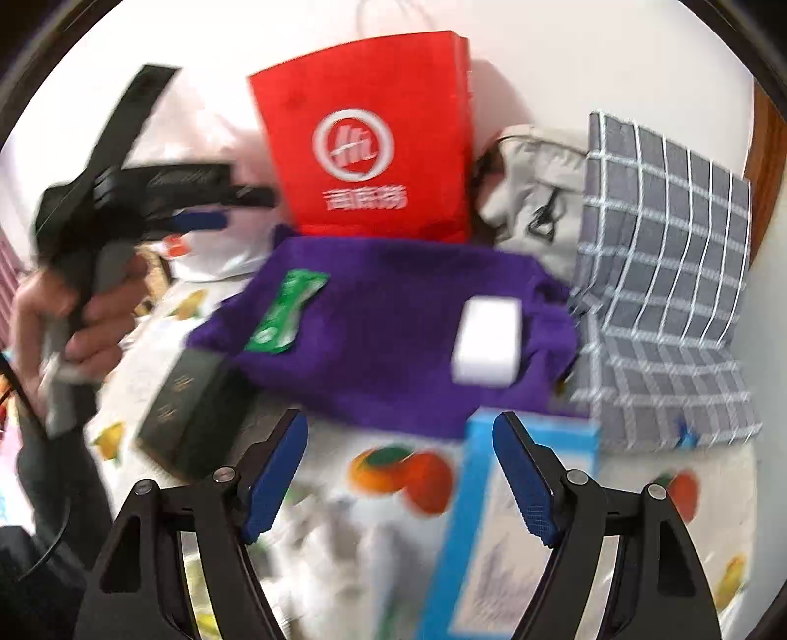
**Ignore everything else; how wide is the white foam sponge block in millimetres?**
54

**Roughly how far is the purple towel seen at 367,358 from the white foam sponge block seen at 487,349 in the actual scene in millimetres?**
110

**Which one is farther, camera-wise: the white foam sponge block or the purple towel?**
purple towel

